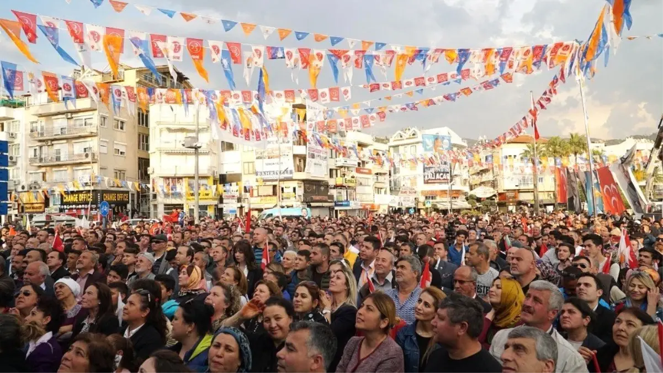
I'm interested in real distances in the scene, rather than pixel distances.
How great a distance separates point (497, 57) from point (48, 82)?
1531 centimetres

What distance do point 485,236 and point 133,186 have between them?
44035mm

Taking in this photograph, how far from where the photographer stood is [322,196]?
5716 cm

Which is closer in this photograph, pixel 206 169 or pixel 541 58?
pixel 541 58

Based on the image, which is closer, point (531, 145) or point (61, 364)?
point (61, 364)

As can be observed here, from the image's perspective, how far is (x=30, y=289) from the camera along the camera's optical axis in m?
5.89

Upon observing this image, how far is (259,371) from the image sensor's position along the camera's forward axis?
4270 mm

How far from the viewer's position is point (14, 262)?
962cm

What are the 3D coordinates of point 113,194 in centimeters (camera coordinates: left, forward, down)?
(2038, 4953, 77)

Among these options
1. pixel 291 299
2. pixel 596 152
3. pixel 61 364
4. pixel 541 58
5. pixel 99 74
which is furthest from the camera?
pixel 596 152

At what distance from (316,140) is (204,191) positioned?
22.5 m

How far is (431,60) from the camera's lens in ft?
54.2

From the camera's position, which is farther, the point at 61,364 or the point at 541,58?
the point at 541,58

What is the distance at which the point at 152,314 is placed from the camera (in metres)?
5.04

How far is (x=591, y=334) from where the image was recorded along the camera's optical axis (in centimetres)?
466

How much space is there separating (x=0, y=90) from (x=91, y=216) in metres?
24.8

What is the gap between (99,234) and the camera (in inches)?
623

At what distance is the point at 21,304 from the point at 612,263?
9.15 m

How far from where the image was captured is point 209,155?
5441 centimetres

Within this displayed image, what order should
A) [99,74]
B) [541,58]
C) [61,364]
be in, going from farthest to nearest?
[99,74] > [541,58] > [61,364]

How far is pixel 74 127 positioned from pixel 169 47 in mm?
40450

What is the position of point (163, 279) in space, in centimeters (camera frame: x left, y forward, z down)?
(206, 651, 114)

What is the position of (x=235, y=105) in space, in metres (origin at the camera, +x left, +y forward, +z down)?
(4.64, 25.61, -3.92)
